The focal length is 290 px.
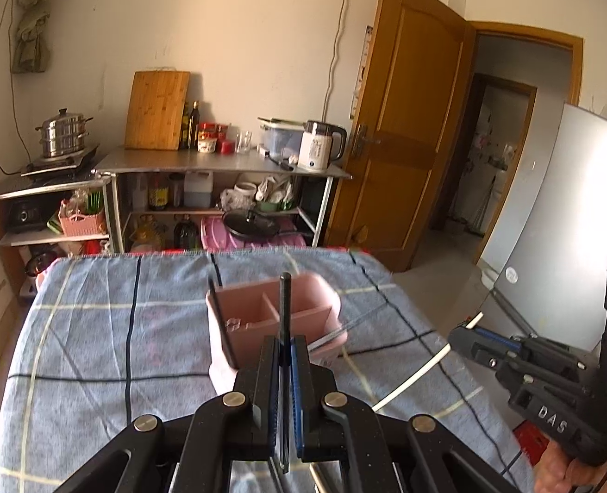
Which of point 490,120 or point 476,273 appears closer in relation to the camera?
point 476,273

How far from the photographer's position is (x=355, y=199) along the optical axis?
1.625 m

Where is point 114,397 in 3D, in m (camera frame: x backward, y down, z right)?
(-0.271, 0.193, -0.246)

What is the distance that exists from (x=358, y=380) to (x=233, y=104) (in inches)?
60.14

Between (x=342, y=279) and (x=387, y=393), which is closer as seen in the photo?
(x=387, y=393)

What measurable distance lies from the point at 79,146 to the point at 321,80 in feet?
4.532

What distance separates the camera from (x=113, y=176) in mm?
976

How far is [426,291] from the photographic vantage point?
2.002m

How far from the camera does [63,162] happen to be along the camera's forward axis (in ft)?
2.847

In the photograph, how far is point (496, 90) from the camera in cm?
243.9

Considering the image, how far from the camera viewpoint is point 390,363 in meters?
0.432

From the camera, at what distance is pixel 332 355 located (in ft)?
1.067

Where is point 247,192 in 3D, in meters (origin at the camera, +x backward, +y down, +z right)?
(-1.584, -0.311, -0.316)

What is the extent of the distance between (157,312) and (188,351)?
3.98 inches

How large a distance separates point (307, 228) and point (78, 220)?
1.223m

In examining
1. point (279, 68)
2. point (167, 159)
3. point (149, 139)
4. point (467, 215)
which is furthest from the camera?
point (467, 215)

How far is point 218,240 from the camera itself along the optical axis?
1.413m

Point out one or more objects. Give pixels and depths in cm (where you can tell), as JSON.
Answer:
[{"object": "metal shelf", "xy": [220, 163], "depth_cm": 123.2}, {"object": "wooden door", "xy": [401, 121], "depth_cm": 144.7}, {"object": "blue checked cloth", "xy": [104, 353], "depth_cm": 32.1}, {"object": "pink utensil holder", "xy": [276, 316]}, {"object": "fridge", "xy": [577, 233]}]
